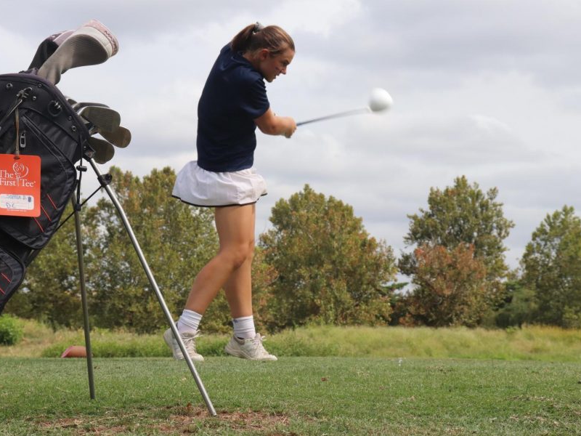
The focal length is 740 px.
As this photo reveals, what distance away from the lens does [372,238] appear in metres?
45.3

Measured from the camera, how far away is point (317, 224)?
4523 centimetres

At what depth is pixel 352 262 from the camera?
43768 mm

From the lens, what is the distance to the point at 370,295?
44.2 meters

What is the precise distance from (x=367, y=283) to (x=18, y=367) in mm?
35386

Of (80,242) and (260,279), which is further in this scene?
(260,279)

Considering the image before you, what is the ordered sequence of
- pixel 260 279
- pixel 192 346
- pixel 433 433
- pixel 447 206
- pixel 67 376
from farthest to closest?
1. pixel 447 206
2. pixel 260 279
3. pixel 67 376
4. pixel 192 346
5. pixel 433 433

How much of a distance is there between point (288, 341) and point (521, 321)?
32884 mm

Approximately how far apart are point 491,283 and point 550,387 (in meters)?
43.4

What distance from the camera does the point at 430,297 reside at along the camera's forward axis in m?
46.6

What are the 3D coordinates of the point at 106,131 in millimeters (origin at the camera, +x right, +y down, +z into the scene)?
(-1118, -527, 4479)

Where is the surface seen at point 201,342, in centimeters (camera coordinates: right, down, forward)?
(-193, 270, 1604)

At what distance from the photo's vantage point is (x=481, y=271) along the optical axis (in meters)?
45.8

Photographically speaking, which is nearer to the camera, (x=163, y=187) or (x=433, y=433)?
(x=433, y=433)

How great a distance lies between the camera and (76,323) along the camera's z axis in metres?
36.3

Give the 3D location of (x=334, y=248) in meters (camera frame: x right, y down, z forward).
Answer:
(2.58, 1.81, 43.56)

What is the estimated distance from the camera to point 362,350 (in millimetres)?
20308

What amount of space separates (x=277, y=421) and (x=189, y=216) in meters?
34.1

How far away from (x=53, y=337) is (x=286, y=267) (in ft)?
78.0

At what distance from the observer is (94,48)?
4.47 meters

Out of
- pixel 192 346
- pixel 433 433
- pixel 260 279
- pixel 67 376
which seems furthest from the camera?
pixel 260 279

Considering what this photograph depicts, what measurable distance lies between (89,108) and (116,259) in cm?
3363

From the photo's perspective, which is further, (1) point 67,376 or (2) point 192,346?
(1) point 67,376
